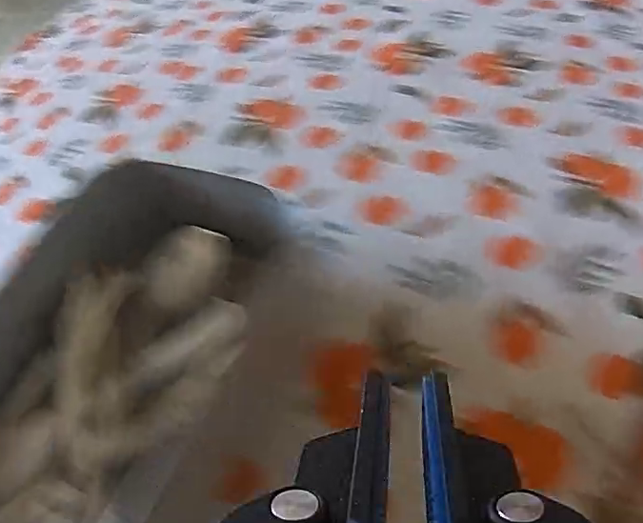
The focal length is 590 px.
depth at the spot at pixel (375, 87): 37.2 cm
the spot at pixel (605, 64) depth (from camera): 35.8 cm
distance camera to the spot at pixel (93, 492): 20.8 cm
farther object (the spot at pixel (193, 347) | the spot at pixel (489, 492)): The spot at pixel (193, 347)
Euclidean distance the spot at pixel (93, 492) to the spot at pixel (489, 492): 18.0 cm
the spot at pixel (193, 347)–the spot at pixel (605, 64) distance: 32.4 cm
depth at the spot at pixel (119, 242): 28.9 cm
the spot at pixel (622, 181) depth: 28.2 cm
